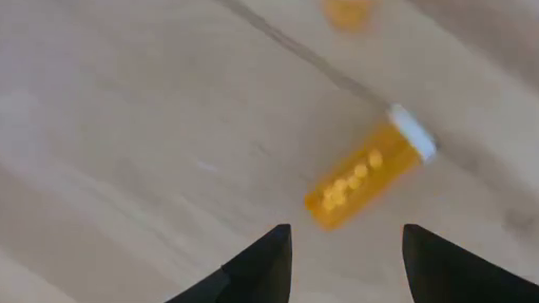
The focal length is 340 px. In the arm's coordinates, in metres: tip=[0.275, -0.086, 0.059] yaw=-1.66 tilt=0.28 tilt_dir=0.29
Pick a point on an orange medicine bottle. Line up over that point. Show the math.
Orange medicine bottle: at (367, 178)
Going straight down, the gripper lands at: (351, 213)
Offset right in the picture ≈ 0.007 m
Offset up in the picture ≈ 0.017 m
Picture right, in the arm's axes = (cos(yaw), sin(yaw)) = (cos(-1.66), sin(-1.66)) = (-0.089, -0.996)
Picture up, in the arm's axes = (-sin(yaw), cos(yaw)) = (0.996, -0.089)
Move = offset right · picture right + offset up · picture up = 0.007 · (-0.089, -0.996) + 0.017 · (0.996, -0.089) = (0.016, -0.008) m
Goal = tip + move = (0.275, -0.086) + (0.016, -0.008) = (0.291, -0.094) m
Length of the move = √(0.016² + (-0.008)²) = 0.018 m
Already lined up (within 0.02 m)? 0.018 < 0.02, so yes
